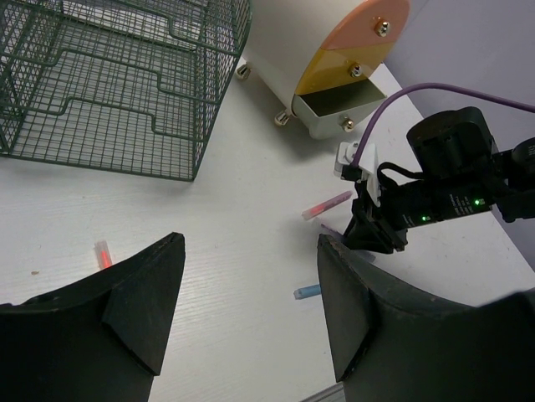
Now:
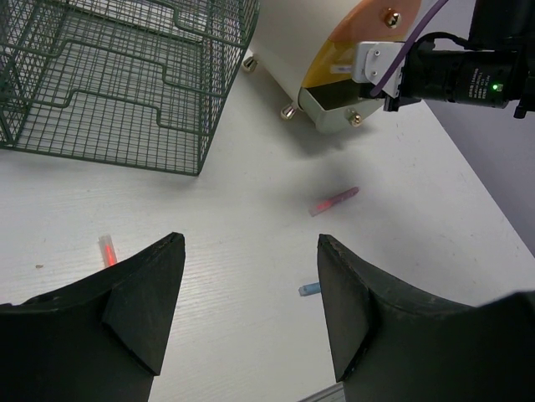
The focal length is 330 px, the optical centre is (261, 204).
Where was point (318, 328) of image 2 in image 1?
[314, 331]
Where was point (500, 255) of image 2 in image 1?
[491, 256]
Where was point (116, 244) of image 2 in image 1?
[112, 250]
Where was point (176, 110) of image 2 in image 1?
[171, 117]
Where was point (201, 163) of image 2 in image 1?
[195, 169]
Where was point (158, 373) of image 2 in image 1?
on the gripper
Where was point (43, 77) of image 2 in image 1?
[38, 85]
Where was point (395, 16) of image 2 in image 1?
[385, 25]
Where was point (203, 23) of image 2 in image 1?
[197, 32]
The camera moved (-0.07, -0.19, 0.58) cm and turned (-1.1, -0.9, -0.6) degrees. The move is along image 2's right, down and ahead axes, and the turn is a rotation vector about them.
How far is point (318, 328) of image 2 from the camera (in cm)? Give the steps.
Match in image 1: (314, 331)
Lens distortion: small
With the camera's turn undone = (314, 331) rotated by (1.1, 0.9, 0.6) degrees = (318, 325)
Parallax in y = 325 - 328 = -3 px, too small to triangulate
Estimated depth ~ 41.5 cm
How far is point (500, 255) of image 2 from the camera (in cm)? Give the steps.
Match in image 1: (491, 256)
Lens distortion: small
With the camera's turn undone = (491, 256) rotated by (1.1, 0.9, 0.6) degrees = (498, 253)
Parallax in x = 498 - 500 = -2 px, too small to triangulate
Estimated depth ~ 63.0 cm
